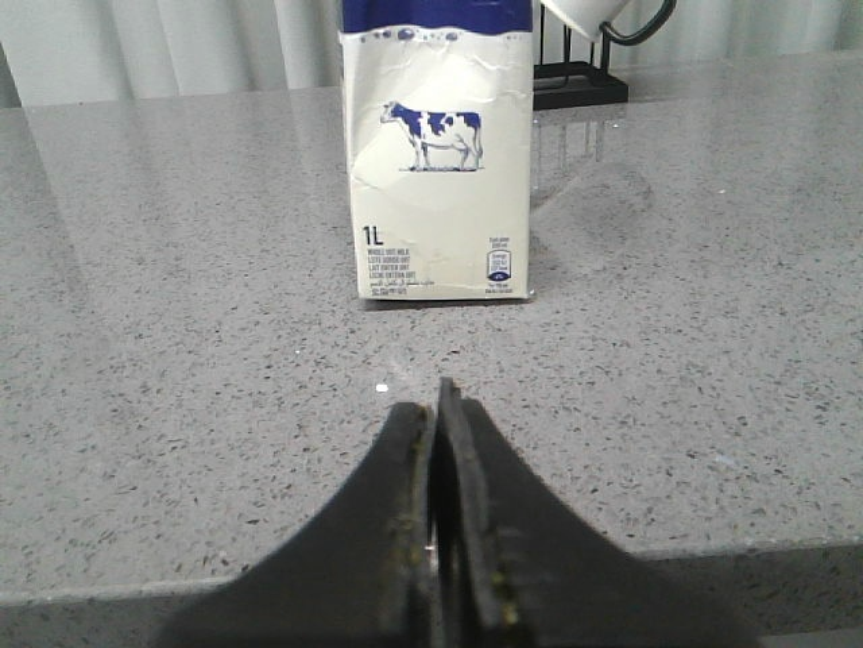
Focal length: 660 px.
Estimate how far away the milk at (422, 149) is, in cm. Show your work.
Actual size: about 7.1 cm
Edge pixels: (347, 149), (529, 149)
Apparent size = 529 - 347 = 182 px
Depth = focal length * actual size / apparent size = 660 * 7.1 / 182 = 25.7 cm
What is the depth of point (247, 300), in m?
0.309
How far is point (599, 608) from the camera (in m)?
0.059
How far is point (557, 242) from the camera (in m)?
0.343
